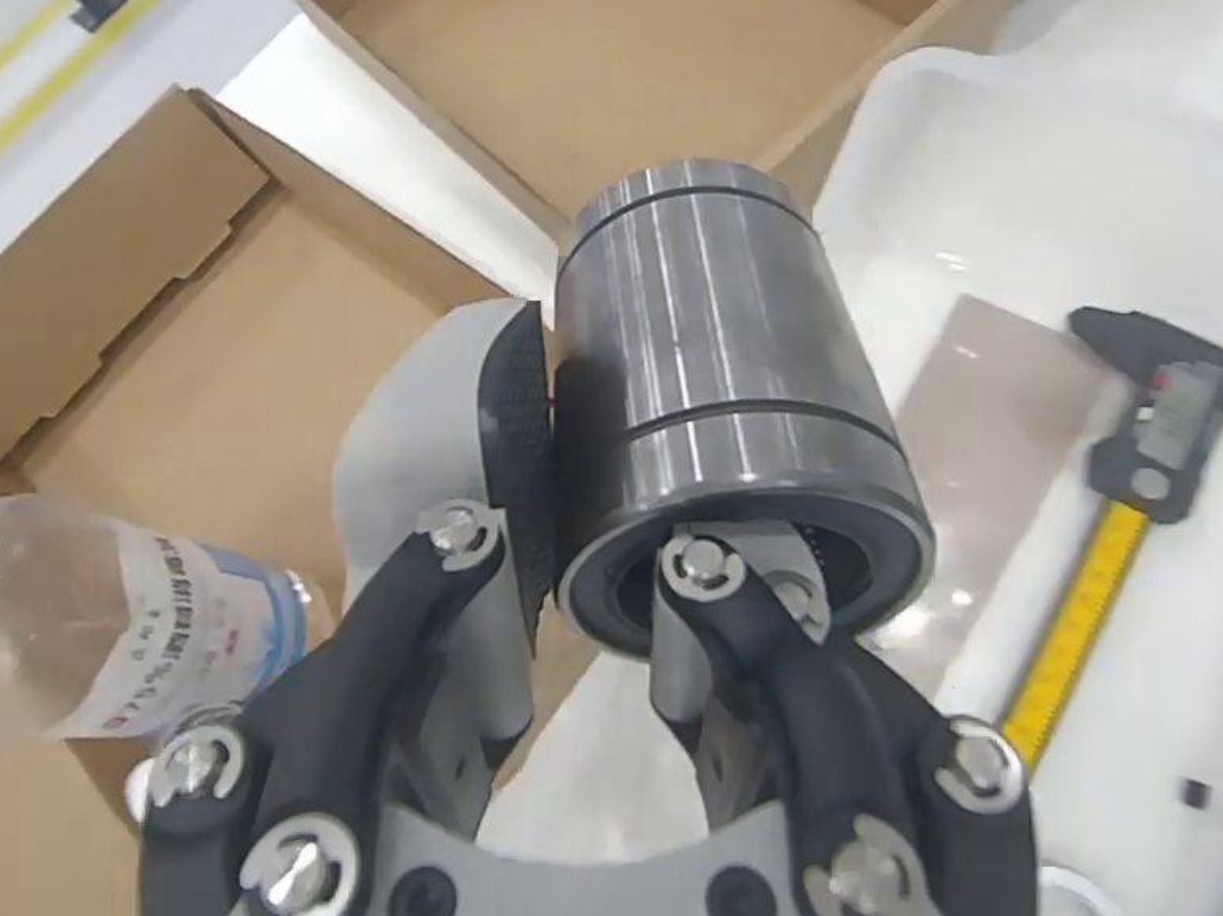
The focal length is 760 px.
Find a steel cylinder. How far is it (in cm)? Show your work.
Position in the image: (714, 337)
Opposite edges: (553, 420), (879, 387)
Size in the image = √((879 − 553)² + (420 − 387)²) = 328 px
Physical size ≈ 4.8 cm
Depth = focal length × physical size ÷ size in the image = 760 × 4.8 ÷ 328 = 11.1 cm
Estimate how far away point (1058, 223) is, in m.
0.299
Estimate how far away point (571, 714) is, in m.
0.284
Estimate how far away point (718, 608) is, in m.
0.087
